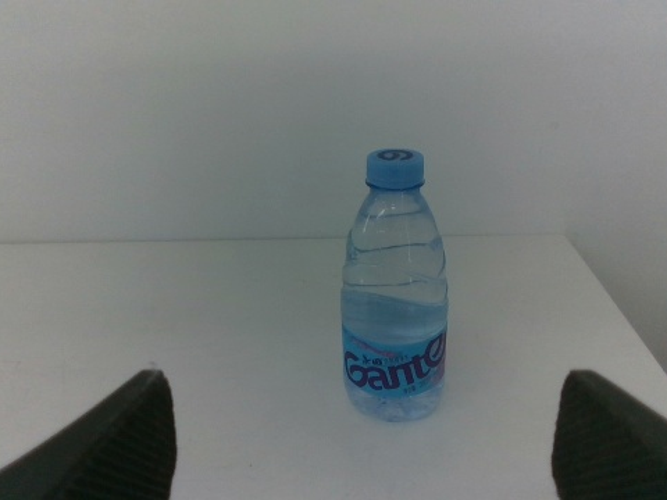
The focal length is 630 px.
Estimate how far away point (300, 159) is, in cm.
62.3
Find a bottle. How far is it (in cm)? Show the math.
Pixel: (395, 303)
Opposite edges: (393, 150), (393, 420)
Size in pixels = 420 - 150 = 270 px
Actual size: about 16.3 cm
Distance = focal length * actual size / size in pixels = 630 * 16.3 / 270 = 38.0 cm
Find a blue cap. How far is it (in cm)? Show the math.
Pixel: (395, 165)
Opposite edges: (367, 169), (423, 169)
Size in pixels = 423 - 367 = 56 px
Actual size: about 3.0 cm
Distance = focal length * actual size / size in pixels = 630 * 3.0 / 56 = 33.8 cm
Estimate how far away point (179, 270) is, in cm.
59.9
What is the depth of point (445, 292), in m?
0.373
